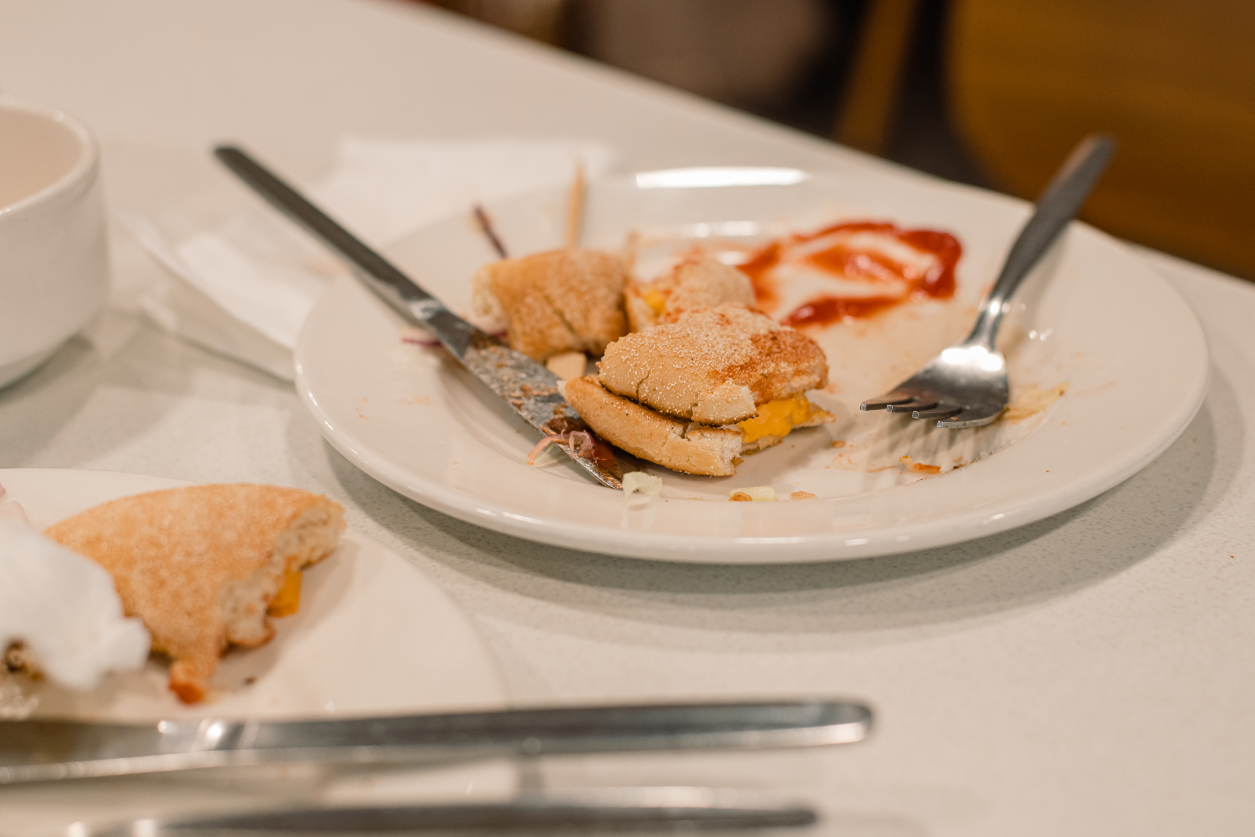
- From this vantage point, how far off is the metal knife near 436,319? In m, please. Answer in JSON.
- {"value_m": 0.423}
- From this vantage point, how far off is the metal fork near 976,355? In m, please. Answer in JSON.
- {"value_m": 0.421}
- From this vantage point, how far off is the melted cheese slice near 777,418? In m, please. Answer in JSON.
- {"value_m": 0.386}
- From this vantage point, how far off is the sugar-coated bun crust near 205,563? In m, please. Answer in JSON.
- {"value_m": 0.314}
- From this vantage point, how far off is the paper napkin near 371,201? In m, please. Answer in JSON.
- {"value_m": 0.547}
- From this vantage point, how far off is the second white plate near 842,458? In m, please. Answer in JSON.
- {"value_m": 0.394}
